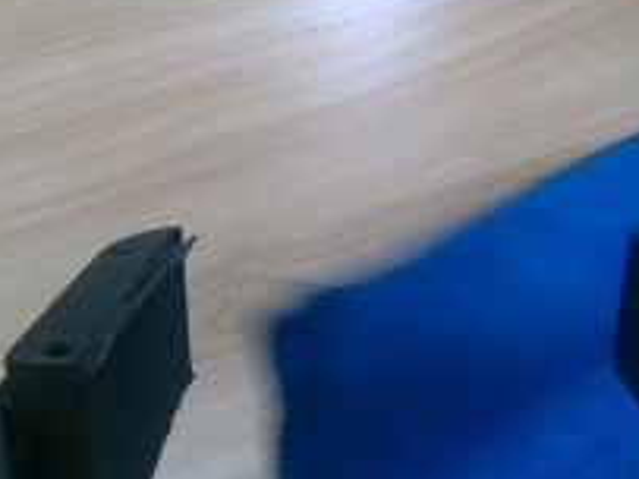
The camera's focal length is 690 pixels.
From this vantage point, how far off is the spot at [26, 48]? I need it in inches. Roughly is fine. about 9in
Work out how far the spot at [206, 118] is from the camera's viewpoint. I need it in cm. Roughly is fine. about 23cm
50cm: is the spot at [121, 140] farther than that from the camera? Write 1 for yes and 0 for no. 0
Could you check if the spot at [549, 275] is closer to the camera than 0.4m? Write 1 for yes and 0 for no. 1
